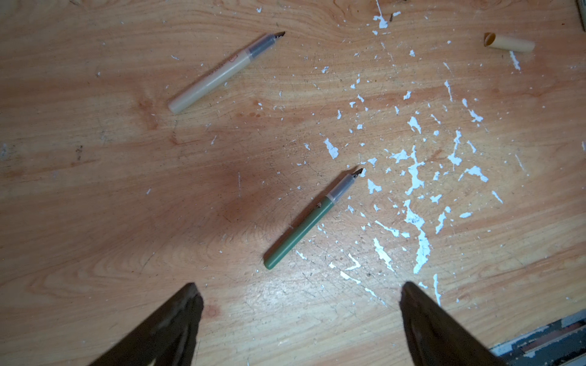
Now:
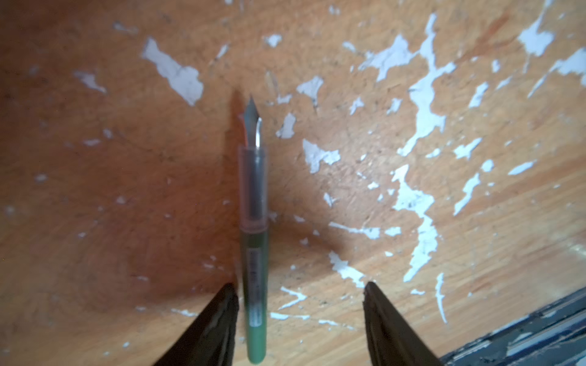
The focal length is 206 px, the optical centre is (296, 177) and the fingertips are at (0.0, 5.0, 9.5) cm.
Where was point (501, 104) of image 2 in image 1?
[447, 181]
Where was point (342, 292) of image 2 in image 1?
[379, 269]
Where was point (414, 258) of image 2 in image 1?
[418, 256]
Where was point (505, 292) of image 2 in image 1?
[483, 308]
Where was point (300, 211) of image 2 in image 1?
[363, 211]
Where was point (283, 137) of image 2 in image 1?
[361, 176]
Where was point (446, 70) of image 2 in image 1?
[421, 164]
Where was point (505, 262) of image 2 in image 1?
[474, 278]
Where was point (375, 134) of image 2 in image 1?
[395, 183]
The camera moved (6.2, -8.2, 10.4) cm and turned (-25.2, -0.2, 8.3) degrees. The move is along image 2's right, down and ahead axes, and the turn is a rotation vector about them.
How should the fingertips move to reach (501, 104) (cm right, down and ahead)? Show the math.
Match in image 1: (447, 181)
Lens distortion: small, but non-square pixels can throw off triangulation
Estimated depth ~ 9.2 cm
Right of the camera ~ 9.2 cm
Down from the camera ~ -3.1 cm
From the fingertips = (right, down, depth) - fingertips = (9.2, -3.1, 9.2) - (0.0, 5.0, 9.5) = (9.2, -8.1, -0.3) cm
Between the fingers? no
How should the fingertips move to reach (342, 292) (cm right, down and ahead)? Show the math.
Match in image 1: (379, 269)
Lens distortion: small
Without the rotation = (379, 269) rotated by (25.2, 0.2, -8.3) degrees = (379, 162)
Parallax in y = 162 - 292 = -130 px
Pixels from centre = 162 - 177 = -15 px
Depth = (focal length * move down - pixels from centre * move ahead) / parallax = (206 * (-8.2) - (-15) * 10.4) / (-130) = (-1689.2 - (-156)) / (-130) = -1533.2 / (-130) = 11.8 cm
Right of the camera ~ 2.6 cm
Down from the camera ~ 6.2 cm
From the fingertips = (right, down, depth) - fingertips = (2.6, 6.2, 11.8) - (0.0, 5.0, 9.5) = (2.6, 1.2, 2.3) cm
Between the fingers? no
